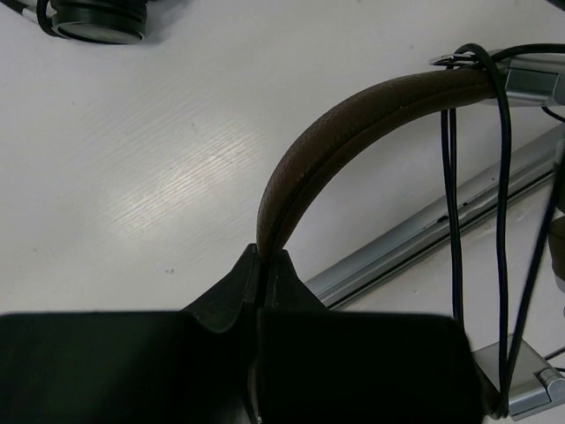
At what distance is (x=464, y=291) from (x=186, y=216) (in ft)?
0.935

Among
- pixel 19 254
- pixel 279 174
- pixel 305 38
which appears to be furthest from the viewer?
pixel 19 254

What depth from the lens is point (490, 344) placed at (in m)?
0.350

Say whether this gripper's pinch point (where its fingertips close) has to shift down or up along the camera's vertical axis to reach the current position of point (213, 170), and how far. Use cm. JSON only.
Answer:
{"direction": "up", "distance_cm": 5.9}

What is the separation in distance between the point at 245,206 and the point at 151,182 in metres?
0.092

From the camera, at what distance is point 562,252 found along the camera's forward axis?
145 millimetres

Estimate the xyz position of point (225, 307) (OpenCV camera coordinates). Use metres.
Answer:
(-0.013, 0.022, 0.082)

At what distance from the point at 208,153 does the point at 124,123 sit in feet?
0.266

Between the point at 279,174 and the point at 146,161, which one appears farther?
the point at 146,161

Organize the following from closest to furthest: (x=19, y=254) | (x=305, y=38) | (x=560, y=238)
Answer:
1. (x=560, y=238)
2. (x=305, y=38)
3. (x=19, y=254)

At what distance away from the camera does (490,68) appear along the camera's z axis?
0.369 feet

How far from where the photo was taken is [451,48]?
0.311 meters

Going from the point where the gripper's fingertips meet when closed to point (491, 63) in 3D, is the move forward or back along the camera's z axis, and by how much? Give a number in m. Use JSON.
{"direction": "back", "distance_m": 0.037}

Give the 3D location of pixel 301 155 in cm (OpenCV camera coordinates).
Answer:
(0.6, -2.0, 11.4)

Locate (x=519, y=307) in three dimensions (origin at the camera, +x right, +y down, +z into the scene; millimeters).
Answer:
(236, 92, 341)

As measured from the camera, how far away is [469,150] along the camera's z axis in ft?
1.078

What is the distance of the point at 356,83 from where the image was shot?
1.033 ft

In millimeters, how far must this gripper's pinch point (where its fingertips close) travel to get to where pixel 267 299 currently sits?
61

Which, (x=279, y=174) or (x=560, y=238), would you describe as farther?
(x=560, y=238)

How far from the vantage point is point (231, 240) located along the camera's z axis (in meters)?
0.338

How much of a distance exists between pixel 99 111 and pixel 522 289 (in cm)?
44.4

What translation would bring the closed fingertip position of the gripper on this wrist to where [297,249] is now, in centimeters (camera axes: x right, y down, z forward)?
(2.0, 1.7, 19.2)

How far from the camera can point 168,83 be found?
0.312 meters

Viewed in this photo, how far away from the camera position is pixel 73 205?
32.9 centimetres

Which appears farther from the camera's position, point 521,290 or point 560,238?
point 521,290

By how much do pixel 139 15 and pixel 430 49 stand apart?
0.249 meters

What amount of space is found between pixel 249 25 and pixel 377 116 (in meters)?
0.248
